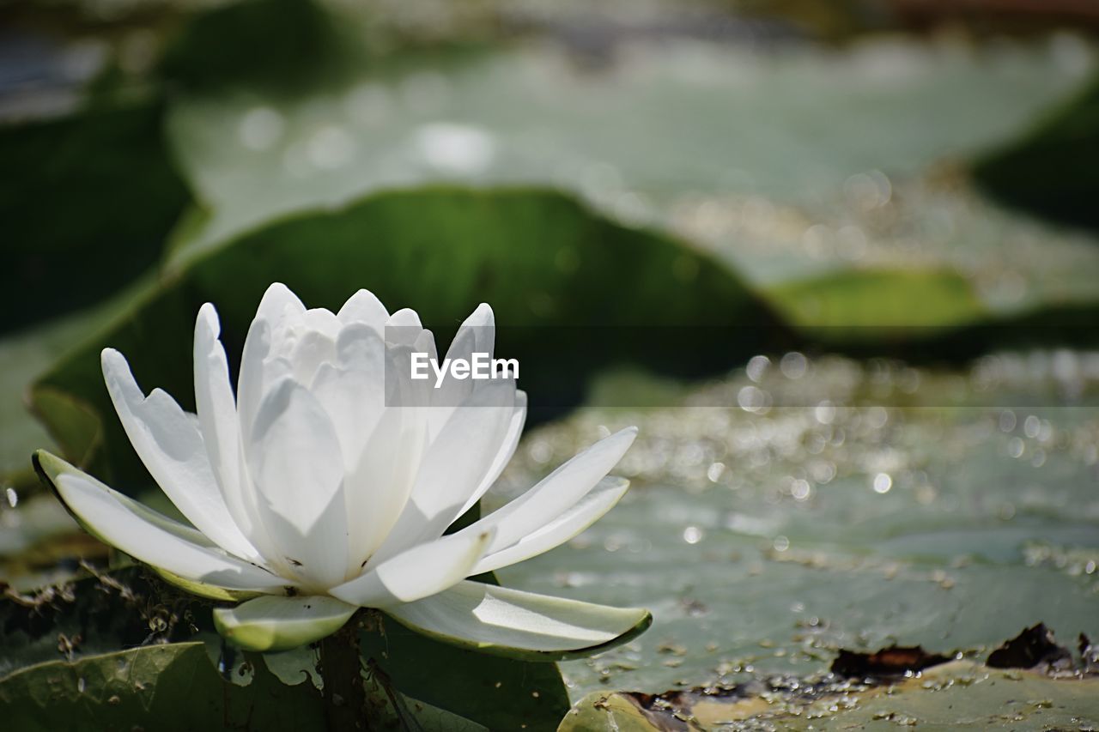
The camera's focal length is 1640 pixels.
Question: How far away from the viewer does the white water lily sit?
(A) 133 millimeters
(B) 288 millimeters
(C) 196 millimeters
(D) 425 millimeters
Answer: B

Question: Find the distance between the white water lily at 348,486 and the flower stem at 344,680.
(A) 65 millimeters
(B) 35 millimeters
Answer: B

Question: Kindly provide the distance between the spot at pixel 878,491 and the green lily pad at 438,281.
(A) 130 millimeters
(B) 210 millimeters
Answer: A

